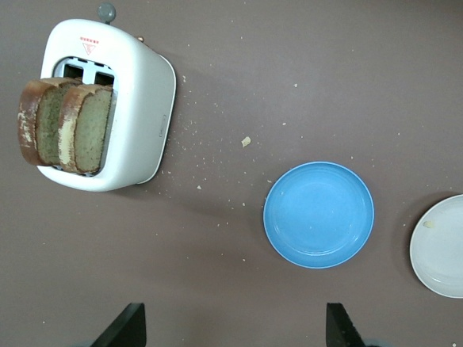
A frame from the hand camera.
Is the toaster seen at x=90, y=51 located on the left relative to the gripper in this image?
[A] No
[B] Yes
B
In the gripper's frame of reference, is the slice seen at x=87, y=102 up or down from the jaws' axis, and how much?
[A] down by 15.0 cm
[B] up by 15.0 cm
B
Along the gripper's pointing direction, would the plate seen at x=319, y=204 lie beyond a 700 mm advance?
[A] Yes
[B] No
B
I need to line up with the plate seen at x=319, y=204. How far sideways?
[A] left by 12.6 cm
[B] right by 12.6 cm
B
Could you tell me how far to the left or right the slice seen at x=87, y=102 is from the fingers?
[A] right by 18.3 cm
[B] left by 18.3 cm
B
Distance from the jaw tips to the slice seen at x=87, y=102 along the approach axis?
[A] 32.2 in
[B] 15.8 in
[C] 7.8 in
C
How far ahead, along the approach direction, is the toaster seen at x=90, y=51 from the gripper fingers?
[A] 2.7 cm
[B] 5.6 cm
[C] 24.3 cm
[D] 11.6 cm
C
